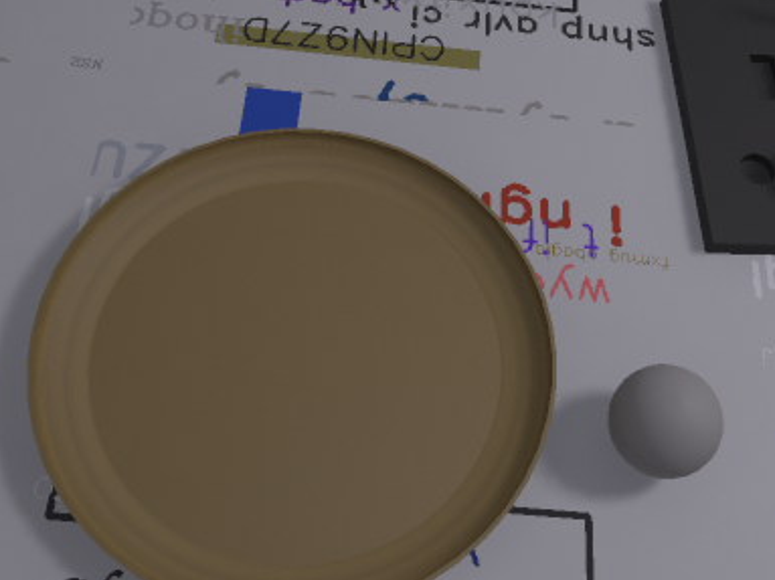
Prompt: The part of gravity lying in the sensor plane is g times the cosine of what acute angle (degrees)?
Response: 64

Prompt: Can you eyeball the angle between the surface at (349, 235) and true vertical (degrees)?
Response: 90

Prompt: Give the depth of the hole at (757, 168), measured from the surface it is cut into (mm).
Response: 5

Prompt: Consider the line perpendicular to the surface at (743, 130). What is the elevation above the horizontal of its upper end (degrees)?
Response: 90

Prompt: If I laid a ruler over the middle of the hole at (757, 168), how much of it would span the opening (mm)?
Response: 15

